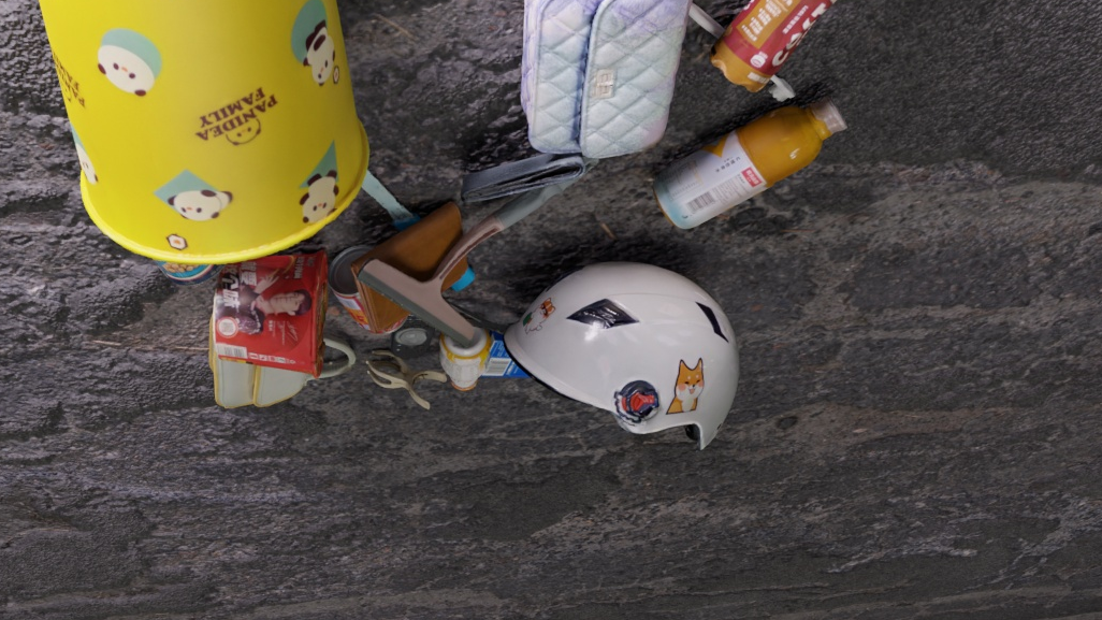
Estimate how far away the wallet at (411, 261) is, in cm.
104.2
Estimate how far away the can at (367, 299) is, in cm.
109.1
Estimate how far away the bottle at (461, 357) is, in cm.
122.7
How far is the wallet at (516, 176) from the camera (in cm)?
95.3
